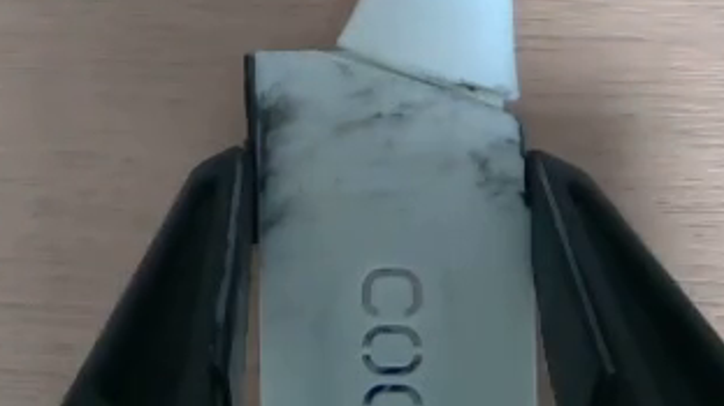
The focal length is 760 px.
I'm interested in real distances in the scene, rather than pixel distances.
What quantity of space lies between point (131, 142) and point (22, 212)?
0.079 ft

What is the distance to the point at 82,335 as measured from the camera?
13.7 cm

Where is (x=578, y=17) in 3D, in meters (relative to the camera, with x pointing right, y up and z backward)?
(0.042, 0.036, -0.149)

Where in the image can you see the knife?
(393, 363)

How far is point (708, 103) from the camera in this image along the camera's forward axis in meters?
0.148

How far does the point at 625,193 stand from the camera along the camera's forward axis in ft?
0.479

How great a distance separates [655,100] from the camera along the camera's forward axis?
0.485 feet

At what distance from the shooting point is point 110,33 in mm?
146

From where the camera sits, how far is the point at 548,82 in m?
0.147

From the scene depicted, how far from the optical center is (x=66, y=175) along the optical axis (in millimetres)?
141

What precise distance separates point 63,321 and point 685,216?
11.8 cm

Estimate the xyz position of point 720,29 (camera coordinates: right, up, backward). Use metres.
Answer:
(0.070, 0.034, -0.150)

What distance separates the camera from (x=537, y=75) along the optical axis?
0.147 metres

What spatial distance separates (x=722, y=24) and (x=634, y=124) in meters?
0.027
